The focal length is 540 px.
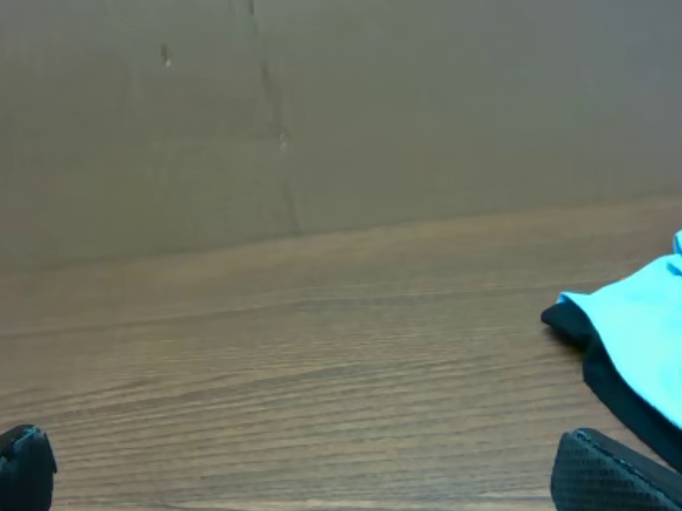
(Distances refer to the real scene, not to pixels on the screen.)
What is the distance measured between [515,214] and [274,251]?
27.6 cm

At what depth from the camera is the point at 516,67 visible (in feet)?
1.84

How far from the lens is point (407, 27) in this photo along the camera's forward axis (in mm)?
545

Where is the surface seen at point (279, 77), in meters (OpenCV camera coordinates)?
(-0.066, -0.189, 0.568)

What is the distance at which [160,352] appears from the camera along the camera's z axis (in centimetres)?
47.0

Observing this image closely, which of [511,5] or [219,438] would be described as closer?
[219,438]

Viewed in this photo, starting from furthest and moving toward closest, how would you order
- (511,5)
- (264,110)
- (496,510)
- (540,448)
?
(264,110) > (511,5) > (540,448) > (496,510)

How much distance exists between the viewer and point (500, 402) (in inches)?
14.12

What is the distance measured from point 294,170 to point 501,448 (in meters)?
0.39

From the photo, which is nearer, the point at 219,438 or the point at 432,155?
the point at 219,438

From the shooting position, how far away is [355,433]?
351 mm

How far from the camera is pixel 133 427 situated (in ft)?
1.26

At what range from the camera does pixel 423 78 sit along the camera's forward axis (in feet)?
1.86

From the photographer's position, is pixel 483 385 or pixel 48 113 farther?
pixel 48 113

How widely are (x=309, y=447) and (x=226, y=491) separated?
2.29 inches

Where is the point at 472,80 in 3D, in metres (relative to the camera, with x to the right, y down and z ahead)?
(0.135, -0.181, 0.568)

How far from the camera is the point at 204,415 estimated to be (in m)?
0.39

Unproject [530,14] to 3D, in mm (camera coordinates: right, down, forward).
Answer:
(184, -236, 538)

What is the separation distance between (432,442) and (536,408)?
0.07 metres

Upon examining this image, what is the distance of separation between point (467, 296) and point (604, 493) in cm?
40.5

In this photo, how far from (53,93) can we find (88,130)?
53mm

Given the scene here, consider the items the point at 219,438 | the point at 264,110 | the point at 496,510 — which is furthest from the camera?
the point at 264,110

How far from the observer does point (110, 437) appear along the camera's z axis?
0.38 meters
